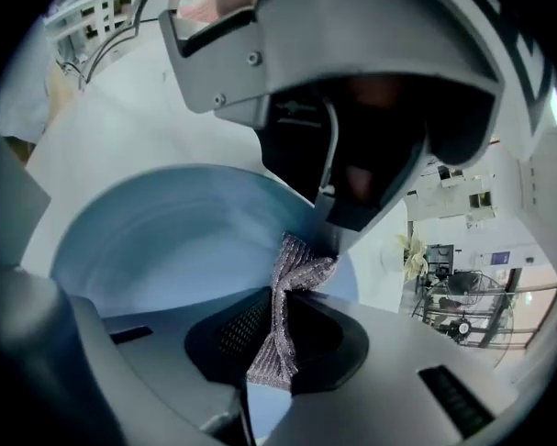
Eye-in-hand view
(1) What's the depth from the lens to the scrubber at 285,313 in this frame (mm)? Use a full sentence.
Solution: The camera is separated from the scrubber at 285,313 by 78 millimeters.
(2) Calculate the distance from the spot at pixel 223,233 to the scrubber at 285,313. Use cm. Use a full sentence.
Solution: A straight line from the spot at pixel 223,233 to the scrubber at 285,313 would be 7.0 centimeters long.
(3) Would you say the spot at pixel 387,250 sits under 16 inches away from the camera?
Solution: yes
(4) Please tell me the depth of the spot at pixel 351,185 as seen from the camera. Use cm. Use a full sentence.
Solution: The spot at pixel 351,185 has a depth from the camera of 6.4 centimeters.
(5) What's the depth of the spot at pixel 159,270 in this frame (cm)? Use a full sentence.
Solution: Seen from the camera, the spot at pixel 159,270 lies at a depth of 7.8 centimeters.
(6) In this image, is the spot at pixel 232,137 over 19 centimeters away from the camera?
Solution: no
